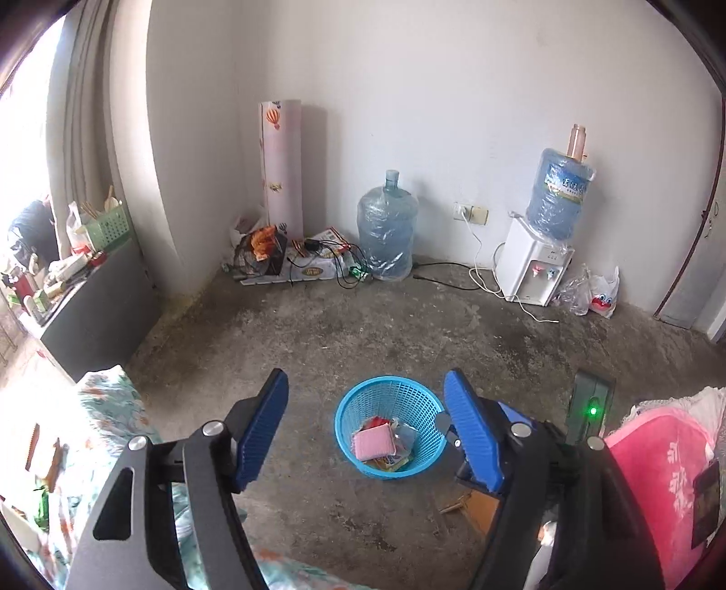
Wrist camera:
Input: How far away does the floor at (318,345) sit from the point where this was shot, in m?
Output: 0.997 m from the camera.
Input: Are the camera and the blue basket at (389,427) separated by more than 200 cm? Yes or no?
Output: no
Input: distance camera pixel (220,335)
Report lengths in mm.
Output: I'd estimate 992 mm.
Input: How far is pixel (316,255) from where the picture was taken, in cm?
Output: Close to 124.7 cm.
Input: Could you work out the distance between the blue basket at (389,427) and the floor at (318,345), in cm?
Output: ~43.2 cm
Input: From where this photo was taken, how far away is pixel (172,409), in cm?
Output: It's about 73.0 cm away.
